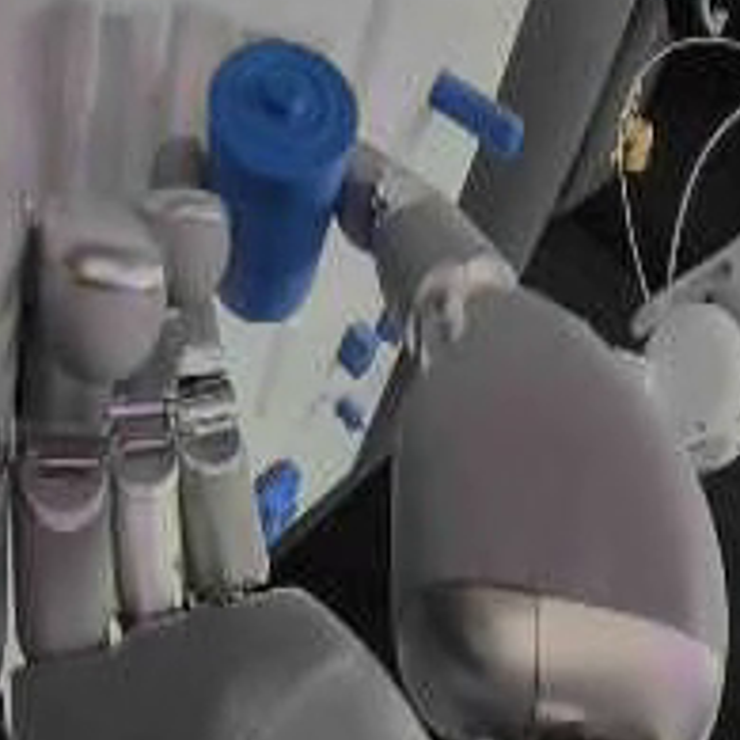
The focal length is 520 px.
Question: How far away does the spot at 100,13 sit from the point where this was shot? No need to be exact.
Answer: ~9cm

Question: How far does the spot at 313,499 lie from the point of view of this shot? No need to be exact.
Answer: ~43cm

Question: Compute the depth of the spot at 301,423 in camera coordinates. No need to be exact.
Answer: ~31cm

Question: How far away does the spot at 472,17 sit from the point where this was shot? No need to be exact.
Answer: ~22cm

